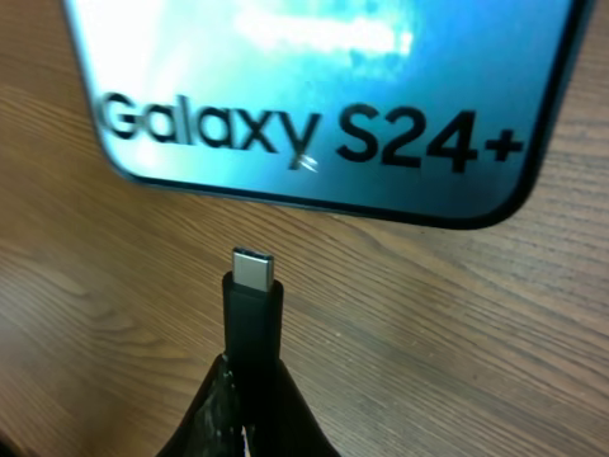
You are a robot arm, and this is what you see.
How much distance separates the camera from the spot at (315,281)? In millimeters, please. Depth: 320 millimeters.
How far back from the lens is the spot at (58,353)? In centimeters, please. 40.1 centimeters, roughly.
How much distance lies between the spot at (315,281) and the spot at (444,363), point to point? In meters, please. ~0.105 meters
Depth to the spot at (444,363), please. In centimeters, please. I'd say 28.8 centimeters.
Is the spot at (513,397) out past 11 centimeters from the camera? Yes.
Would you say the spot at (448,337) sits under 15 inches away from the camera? Yes.
